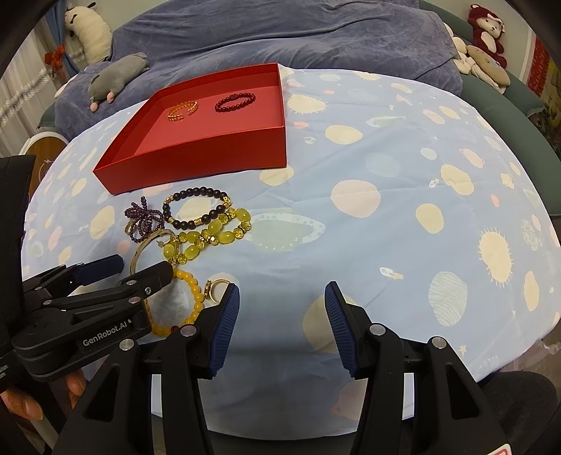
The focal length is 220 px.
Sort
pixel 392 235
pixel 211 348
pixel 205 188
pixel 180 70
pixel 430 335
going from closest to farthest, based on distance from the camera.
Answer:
pixel 211 348, pixel 430 335, pixel 392 235, pixel 205 188, pixel 180 70

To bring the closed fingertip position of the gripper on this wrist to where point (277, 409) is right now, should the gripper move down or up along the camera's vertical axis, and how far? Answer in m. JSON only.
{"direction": "down", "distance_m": 0.082}

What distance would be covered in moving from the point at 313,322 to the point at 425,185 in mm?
185

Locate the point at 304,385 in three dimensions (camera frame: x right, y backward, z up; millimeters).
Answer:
(15, -121, -101)

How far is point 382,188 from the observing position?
0.196m

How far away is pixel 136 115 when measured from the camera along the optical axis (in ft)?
0.849

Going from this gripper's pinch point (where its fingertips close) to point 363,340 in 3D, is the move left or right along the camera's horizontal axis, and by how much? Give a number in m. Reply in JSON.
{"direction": "right", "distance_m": 0.031}

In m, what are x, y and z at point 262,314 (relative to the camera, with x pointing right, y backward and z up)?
(-0.014, -0.149, -0.057)

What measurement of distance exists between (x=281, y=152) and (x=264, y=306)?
0.141 meters

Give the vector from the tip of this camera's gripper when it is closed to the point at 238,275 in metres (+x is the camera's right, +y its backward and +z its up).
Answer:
(-0.035, -0.036, 0.005)

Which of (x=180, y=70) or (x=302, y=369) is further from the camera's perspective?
(x=180, y=70)

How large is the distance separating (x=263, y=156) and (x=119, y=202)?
19.6 centimetres

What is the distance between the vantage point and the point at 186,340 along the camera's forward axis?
7.0 centimetres

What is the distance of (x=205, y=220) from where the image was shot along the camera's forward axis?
0.189 m

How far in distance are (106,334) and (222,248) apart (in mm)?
116

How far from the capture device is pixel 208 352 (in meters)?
0.070

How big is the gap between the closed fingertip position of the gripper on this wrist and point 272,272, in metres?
0.037

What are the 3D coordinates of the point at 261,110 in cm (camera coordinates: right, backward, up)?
(-3.0, -28.5, 18.6)

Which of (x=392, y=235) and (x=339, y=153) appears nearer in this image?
(x=392, y=235)

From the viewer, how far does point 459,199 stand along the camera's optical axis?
184 mm

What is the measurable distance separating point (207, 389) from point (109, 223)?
0.219 m

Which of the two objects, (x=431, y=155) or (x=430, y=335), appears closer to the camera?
(x=430, y=335)

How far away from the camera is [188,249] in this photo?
0.176 metres

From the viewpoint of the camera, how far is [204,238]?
18.1cm

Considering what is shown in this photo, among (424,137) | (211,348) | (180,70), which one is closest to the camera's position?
(211,348)

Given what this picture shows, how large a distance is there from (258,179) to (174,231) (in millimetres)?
98

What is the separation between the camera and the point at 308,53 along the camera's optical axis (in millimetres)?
647
